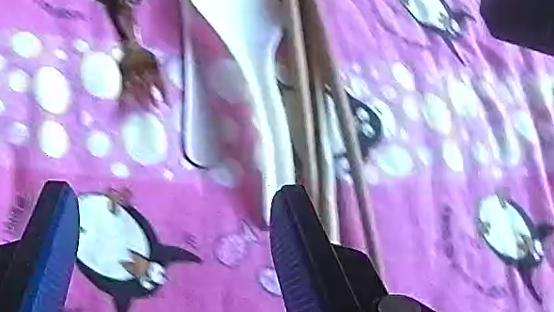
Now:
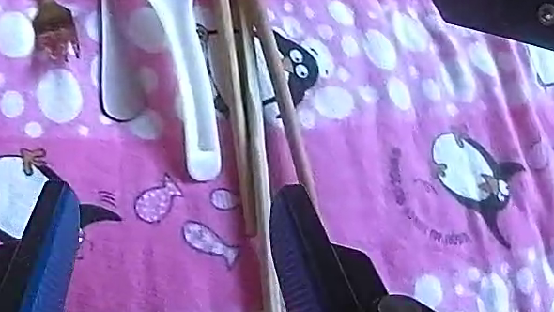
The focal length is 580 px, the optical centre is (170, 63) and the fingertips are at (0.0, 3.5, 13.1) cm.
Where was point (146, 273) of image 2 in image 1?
out of view
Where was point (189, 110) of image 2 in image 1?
[267, 161]
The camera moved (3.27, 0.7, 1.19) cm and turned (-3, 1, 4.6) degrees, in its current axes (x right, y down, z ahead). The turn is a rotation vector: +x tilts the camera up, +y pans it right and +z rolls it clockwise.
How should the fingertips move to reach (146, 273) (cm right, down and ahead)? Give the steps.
In image 1: out of view, so can't triangulate
Depth by eye ≈ 20.2 cm
Right of the camera ≈ -0.9 cm
Down from the camera ≈ 7.7 cm
From the fingertips = (right, down, depth) - fingertips = (-0.9, 7.7, 20.2) - (0.0, 3.5, 13.1) = (-0.9, 4.2, 7.1) cm
If I closed now, would that point be between the fingertips? no
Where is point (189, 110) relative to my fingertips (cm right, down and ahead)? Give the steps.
In image 1: (267, 161)
Lens distortion: small
Corrected for the turn = (267, 161) rotated by (3, -1, -4.6) degrees = (262, 122)
Disparity in x = 262 - 189 = 73 px
Pixels from centre = 262 - 170 = 92 px
Depth = (focal length · move right - pixels from centre · move ahead) / disparity = (580 · 3.27 - 92 · 1.19) / 73 = (1896.6 - 109.48) / 73 = 1787.12 / 73 = 24.5 cm
Right of the camera = (x - centre x) · depth / focal length = (189 - 170) · 24.5 / 580 = 0.8 cm
Down from the camera = (y - centre y) · depth / focal length = (110 - 63) · 24.5 / 580 = 2.0 cm
From the fingertips = (right, down, depth) - fingertips = (0.8, 2.0, 24.5) - (0.0, 3.5, 13.1) = (0.8, -1.5, 11.4) cm
If I closed now, would that point be between the fingertips? no
